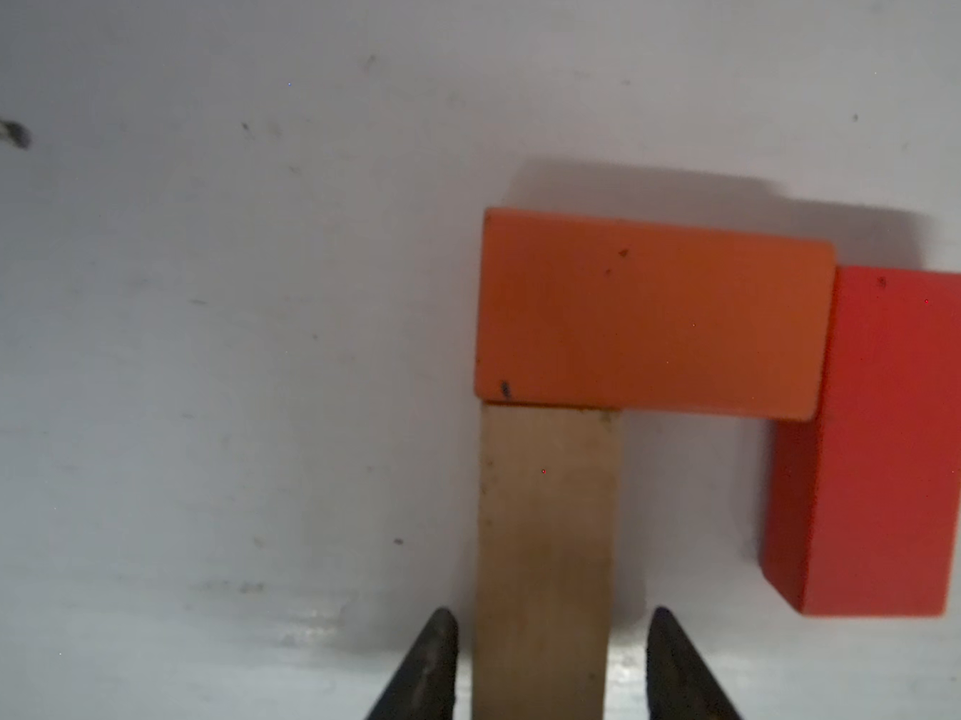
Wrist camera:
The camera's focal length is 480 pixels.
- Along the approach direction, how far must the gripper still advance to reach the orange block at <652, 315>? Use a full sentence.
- The approach-axis offset between the TCP and the orange block at <652, 315> is 1.2 cm.
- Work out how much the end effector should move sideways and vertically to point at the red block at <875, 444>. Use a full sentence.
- Lining the jaws up with the red block at <875, 444> requires a translation of 5.8 cm to the right and 3.7 cm up.
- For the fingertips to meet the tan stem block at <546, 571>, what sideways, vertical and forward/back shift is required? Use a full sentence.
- To bring the fingertips to the tan stem block at <546, 571>, the gripper must move 0.0 cm to the left, 1.9 cm up and 0.3 cm back.
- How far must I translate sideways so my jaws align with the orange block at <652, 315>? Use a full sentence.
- Seen from the wrist camera, the orange block at <652, 315> is offset from the fingertips by 1.7 cm to the right.
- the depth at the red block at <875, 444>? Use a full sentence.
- The camera's distance to the red block at <875, 444> comes out to 8.5 cm.
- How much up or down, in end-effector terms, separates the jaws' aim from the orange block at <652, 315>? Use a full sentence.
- Looking through the wrist camera, the vertical separation between the gripper's forward line and the orange block at <652, 315> is 5.8 cm up.
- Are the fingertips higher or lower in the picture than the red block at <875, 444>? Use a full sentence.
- In the picture, the fingertips appear lower than the red block at <875, 444>.
